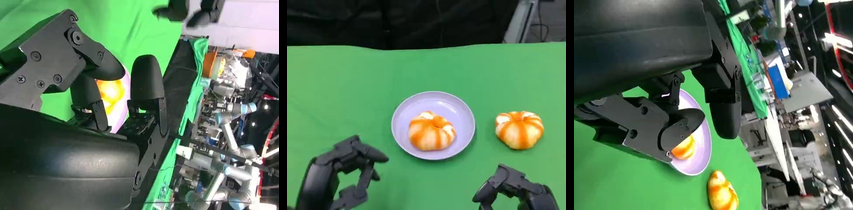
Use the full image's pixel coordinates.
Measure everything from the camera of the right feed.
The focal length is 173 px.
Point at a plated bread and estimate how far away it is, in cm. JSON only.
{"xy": [683, 147], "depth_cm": 33.2}
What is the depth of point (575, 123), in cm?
21.0
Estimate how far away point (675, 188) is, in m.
0.320
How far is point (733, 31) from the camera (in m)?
1.018
